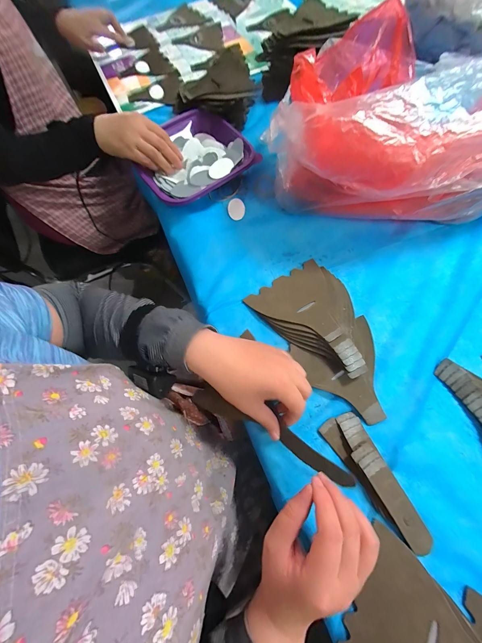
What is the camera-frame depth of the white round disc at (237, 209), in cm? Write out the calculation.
Opposite edges: (236, 197), (236, 221)
Actual span across the line of sight ≈ 4.0 cm
Span in the image = 221 - 197 = 24 px
Focal length ≈ 270 px
Distance = focal length · actual span / span in the image = 270 · 4.0 / 24 = 45.0 cm
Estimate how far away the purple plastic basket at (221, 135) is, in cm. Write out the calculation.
Opposite edges: (149, 187), (232, 126)
Actual span across the line of sight ≈ 18.4 cm
Span in the image = √((232 - 149)² + (187 - 126)²) = 103 px
Distance = focal length · actual span / span in the image = 270 · 18.4 / 103 = 48.2 cm
